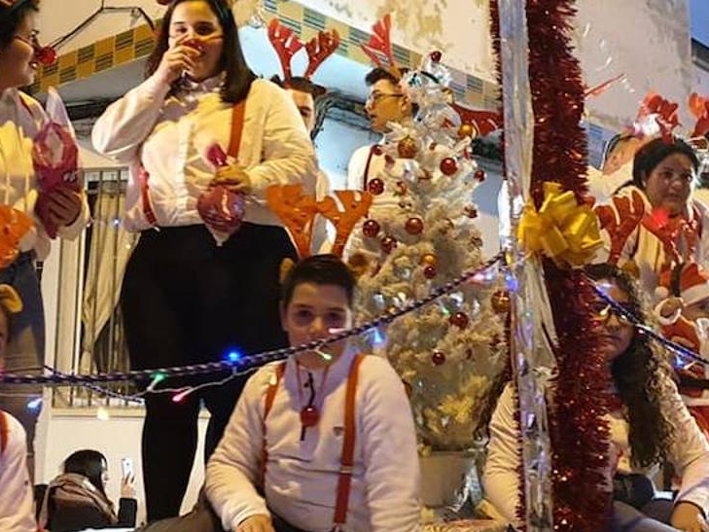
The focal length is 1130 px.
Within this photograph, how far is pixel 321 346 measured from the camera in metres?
2.32

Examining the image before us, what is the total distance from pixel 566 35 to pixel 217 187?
2.81 feet

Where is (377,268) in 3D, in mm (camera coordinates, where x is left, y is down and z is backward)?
(-83, 10, -4064)

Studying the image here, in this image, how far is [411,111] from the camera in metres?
4.47

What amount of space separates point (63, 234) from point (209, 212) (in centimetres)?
37

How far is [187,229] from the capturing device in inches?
106

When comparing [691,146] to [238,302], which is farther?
[691,146]

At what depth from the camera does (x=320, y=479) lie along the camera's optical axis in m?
2.45

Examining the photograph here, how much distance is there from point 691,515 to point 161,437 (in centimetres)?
122

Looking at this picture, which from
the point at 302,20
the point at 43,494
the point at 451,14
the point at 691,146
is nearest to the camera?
the point at 43,494

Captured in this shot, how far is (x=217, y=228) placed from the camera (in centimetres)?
266

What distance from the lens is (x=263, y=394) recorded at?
99.5 inches

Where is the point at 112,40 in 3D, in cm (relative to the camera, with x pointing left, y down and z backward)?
(123, -115, -564)

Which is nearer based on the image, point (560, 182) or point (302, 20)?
point (560, 182)

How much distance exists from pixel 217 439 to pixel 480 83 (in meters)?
4.20

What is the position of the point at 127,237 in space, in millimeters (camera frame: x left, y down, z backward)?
(1230, -152, -6059)

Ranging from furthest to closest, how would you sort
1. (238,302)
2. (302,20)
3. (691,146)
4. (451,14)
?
1. (451,14)
2. (302,20)
3. (691,146)
4. (238,302)

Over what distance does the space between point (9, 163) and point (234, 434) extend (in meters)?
0.79

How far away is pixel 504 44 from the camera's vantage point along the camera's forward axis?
2.28 meters

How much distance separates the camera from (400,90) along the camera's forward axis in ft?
14.5

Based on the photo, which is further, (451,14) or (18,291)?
(451,14)

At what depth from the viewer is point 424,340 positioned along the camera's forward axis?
13.1 ft

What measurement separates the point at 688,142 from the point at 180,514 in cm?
271
